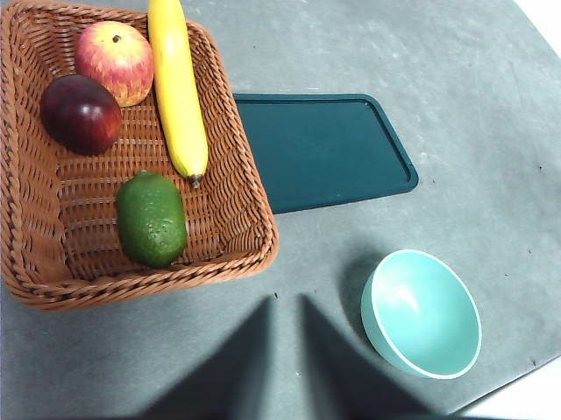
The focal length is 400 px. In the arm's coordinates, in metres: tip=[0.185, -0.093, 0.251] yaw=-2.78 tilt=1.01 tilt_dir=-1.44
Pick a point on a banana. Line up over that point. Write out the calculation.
Banana: pixel (177, 87)
Where the gripper would land: (185, 416)
Offset right in the image: about -0.057 m
Offset up in the image: about 0.273 m
Image right, in the arm's axes = (cos(yaw), sin(yaw)) = (cos(-2.78), sin(-2.78)) = (-0.935, -0.354)
Image up, in the arm's axes = (-sin(yaw), cos(yaw)) = (0.354, -0.935)
Move = offset right * image right + offset up * image up = -0.057 * (-0.935, -0.354) + 0.273 * (0.354, -0.935) = (0.150, -0.235) m
Target = tip + move = (0.185, -0.093) + (0.150, -0.235) = (0.335, -0.328) m
Distance to move = sqrt(0.150^2 + (-0.235)^2) = 0.279 m
Lined up before the move (within 0.02 m)? 0.279 >= 0.02, so no
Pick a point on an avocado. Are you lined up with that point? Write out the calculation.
Avocado: pixel (152, 219)
Where the gripper would land: (185, 416)
Offset right in the image: about -0.053 m
Offset up in the image: about 0.126 m
Image right, in the arm's axes = (cos(yaw), sin(yaw)) = (cos(-2.78), sin(-2.78)) = (-0.935, -0.354)
Image up, in the arm's axes = (-sin(yaw), cos(yaw)) = (0.354, -0.935)
Move = offset right * image right + offset up * image up = -0.053 * (-0.935, -0.354) + 0.126 * (0.354, -0.935) = (0.094, -0.099) m
Target = tip + move = (0.185, -0.093) + (0.094, -0.099) = (0.279, -0.192) m
Distance to move = sqrt(0.094^2 + (-0.099)^2) = 0.137 m
Lined up (within 0.02 m)? 0.137 >= 0.02, so no
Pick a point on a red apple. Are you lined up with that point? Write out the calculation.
Red apple: pixel (116, 50)
Where the gripper would land: (185, 416)
Offset right in the image: about -0.112 m
Offset up in the image: about 0.271 m
Image right, in the arm's axes = (cos(yaw), sin(yaw)) = (cos(-2.78), sin(-2.78)) = (-0.935, -0.354)
Image up, in the arm's axes = (-sin(yaw), cos(yaw)) = (0.354, -0.935)
Move = offset right * image right + offset up * image up = -0.112 * (-0.935, -0.354) + 0.271 * (0.354, -0.935) = (0.201, -0.214) m
Target = tip + move = (0.185, -0.093) + (0.201, -0.214) = (0.386, -0.307) m
Distance to move = sqrt(0.201^2 + (-0.214)^2) = 0.294 m
Lined up (within 0.02 m)? 0.294 >= 0.02, so no
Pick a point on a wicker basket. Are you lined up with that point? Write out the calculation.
Wicker basket: pixel (254, 219)
Where the gripper would land: (185, 416)
Offset right in the image: about 0.030 m
Offset up in the image: about 0.148 m
Image right, in the arm's axes = (cos(yaw), sin(yaw)) = (cos(-2.78), sin(-2.78)) = (-0.935, -0.354)
Image up, in the arm's axes = (-sin(yaw), cos(yaw)) = (0.354, -0.935)
Move = offset right * image right + offset up * image up = 0.030 * (-0.935, -0.354) + 0.148 * (0.354, -0.935) = (0.024, -0.149) m
Target = tip + move = (0.185, -0.093) + (0.024, -0.149) = (0.209, -0.242) m
Distance to move = sqrt(0.024^2 + (-0.149)^2) = 0.151 m
Lined up (within 0.02 m)? 0.151 >= 0.02, so no
